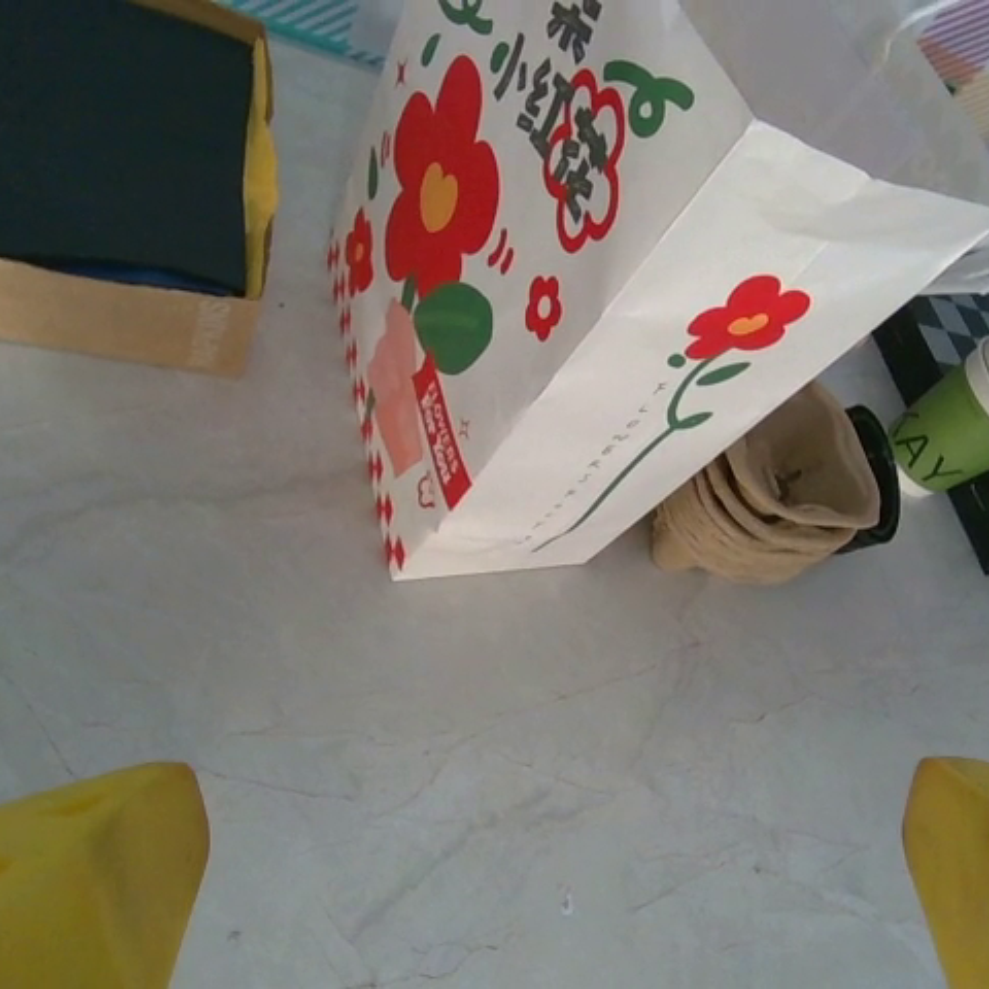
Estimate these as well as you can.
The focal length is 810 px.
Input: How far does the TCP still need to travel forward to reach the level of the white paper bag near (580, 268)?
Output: approx. 183 millimeters
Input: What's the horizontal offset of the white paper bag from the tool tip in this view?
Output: 10 millimeters to the right
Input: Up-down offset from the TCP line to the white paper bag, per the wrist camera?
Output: 27 millimeters up
